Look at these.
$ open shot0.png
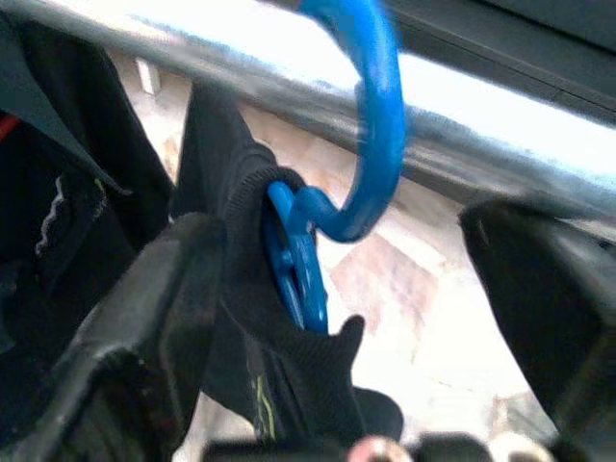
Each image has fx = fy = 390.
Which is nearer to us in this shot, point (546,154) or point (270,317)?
point (546,154)
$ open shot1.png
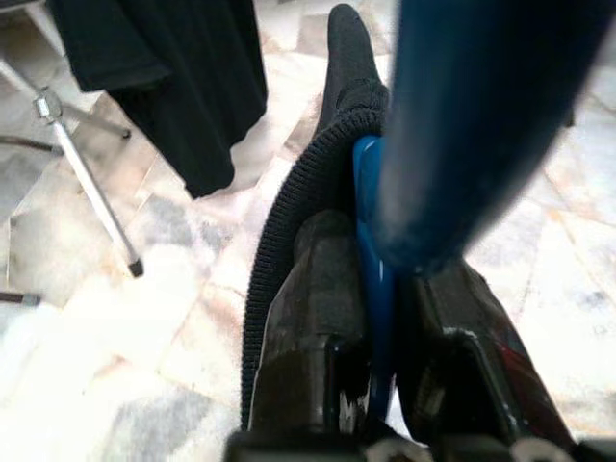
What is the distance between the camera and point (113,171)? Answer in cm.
106.7
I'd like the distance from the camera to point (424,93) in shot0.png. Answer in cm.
7.6
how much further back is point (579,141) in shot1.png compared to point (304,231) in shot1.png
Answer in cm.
84.9
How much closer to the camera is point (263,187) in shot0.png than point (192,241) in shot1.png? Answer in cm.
78.6
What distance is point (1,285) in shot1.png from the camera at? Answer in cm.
91.7
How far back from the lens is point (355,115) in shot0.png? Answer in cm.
7.7
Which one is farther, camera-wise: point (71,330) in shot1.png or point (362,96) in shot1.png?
point (71,330) in shot1.png
